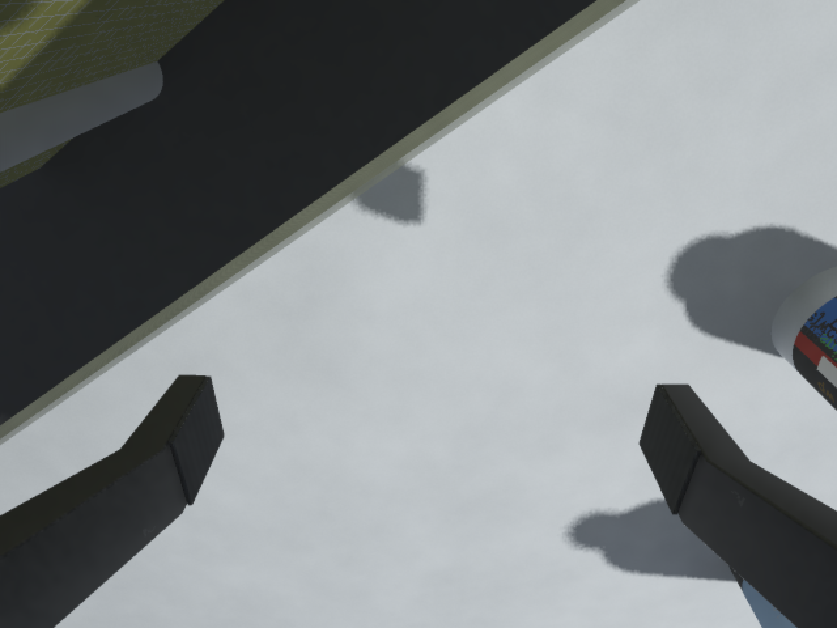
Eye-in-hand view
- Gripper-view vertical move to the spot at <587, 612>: down
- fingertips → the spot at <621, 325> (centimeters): 13.0
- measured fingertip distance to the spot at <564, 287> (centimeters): 10.9
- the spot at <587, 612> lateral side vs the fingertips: right
